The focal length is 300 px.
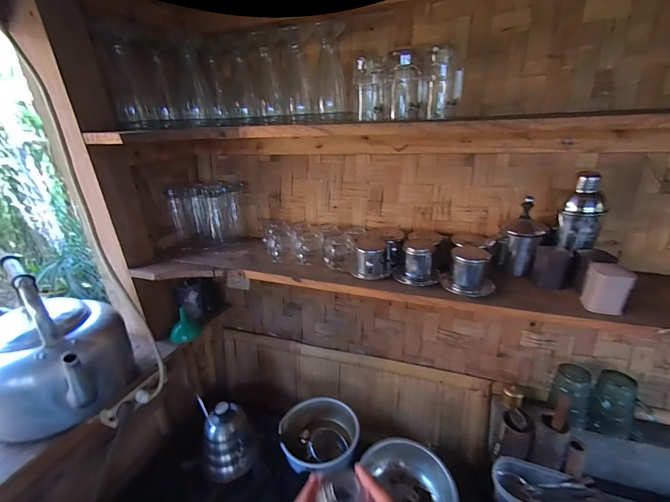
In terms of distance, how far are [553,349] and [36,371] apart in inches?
41.53

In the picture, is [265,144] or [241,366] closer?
[265,144]

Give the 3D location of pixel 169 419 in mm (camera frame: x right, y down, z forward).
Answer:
(-484, 495, 881)

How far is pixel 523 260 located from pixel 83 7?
100.0cm

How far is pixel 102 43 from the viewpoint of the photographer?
61.5cm

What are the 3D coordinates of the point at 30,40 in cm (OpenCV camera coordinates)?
(-55.5, -38.4, 54.8)

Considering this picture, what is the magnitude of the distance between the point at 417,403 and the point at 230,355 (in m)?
0.621

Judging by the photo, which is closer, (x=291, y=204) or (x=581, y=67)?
(x=581, y=67)

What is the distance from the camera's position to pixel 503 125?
0.484 meters

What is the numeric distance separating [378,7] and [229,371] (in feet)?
3.723

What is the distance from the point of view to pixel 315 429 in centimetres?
80.3

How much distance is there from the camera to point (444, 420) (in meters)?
0.819

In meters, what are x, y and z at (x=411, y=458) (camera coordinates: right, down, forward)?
(0.171, 0.467, 0.677)

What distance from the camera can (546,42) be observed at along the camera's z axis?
0.598 metres

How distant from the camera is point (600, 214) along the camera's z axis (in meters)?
0.544

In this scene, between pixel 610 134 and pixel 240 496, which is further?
pixel 240 496

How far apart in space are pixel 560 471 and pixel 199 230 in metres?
0.995

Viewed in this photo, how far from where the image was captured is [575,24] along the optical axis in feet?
1.903

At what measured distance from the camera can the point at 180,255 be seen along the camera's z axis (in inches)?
33.55

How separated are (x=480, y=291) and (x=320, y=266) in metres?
0.343

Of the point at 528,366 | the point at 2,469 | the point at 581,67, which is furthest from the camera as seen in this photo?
the point at 528,366

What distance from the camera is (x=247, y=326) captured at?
984mm

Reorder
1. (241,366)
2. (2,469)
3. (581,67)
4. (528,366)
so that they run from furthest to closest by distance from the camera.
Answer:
(241,366) > (528,366) > (581,67) > (2,469)
